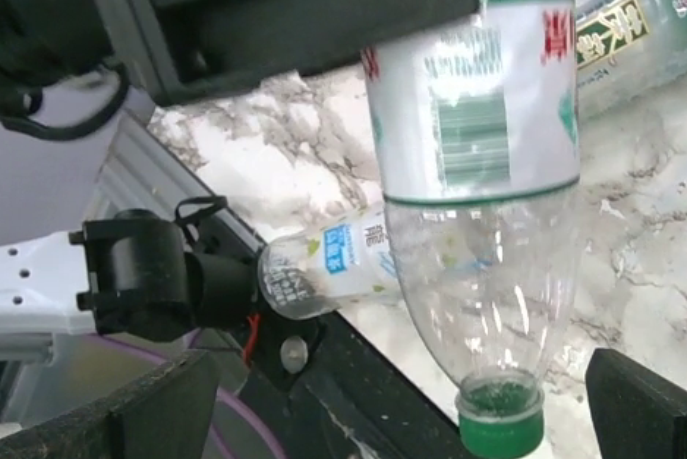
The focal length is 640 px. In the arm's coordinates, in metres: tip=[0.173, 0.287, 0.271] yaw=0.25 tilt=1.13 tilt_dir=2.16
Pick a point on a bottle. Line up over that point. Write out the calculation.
Bottle: at (470, 84)
Going straight down, the gripper lands at: (532, 363)
Error right in the image ≈ 0.009 m (as if seen from straight overhead; perspective puts the point's pixel left of the landing spot)
Error up in the image ≈ 0.074 m
Image right, in the arm's axes = (cos(yaw), sin(yaw)) = (cos(0.25), sin(0.25)) = (0.969, 0.247)
Image up, in the arm's axes = (-sin(yaw), cos(yaw)) = (-0.247, 0.969)
Move = error right × image right + error up × image up = 0.009 × (0.969, 0.247) + 0.074 × (-0.247, 0.969) = (-0.010, 0.074) m
Target = tip + move = (0.173, 0.287) + (-0.010, 0.074) = (0.163, 0.361) m
Distance to move = √((-0.010)² + 0.074²) = 0.075 m
Lined up to begin with (within 0.02 m)? 0.075 ≥ 0.02, so no
